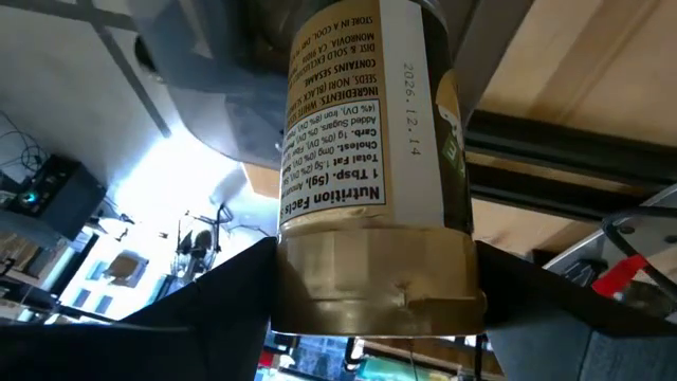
The lateral offset of the labelled jar seen at (369, 138) from the gripper fingertips is 0.3 cm to the left.
